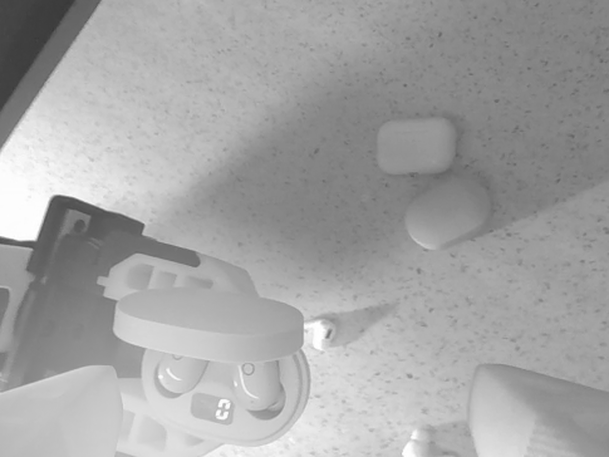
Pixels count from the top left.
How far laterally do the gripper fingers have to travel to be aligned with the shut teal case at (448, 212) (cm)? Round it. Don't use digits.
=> Eleven centimetres right.
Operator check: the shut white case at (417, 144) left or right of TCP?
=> Right.
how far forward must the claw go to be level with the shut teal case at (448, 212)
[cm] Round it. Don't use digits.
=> Twenty-four centimetres.
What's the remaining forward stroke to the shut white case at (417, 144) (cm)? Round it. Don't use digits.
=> Twenty-nine centimetres.
